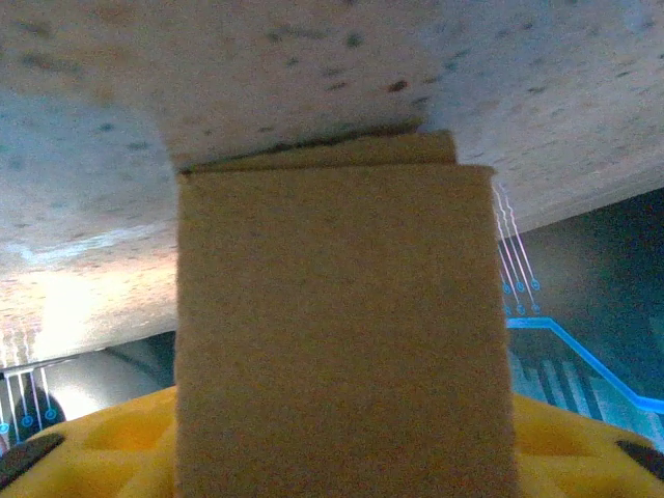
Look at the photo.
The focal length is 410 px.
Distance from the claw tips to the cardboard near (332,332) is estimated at 5 cm.
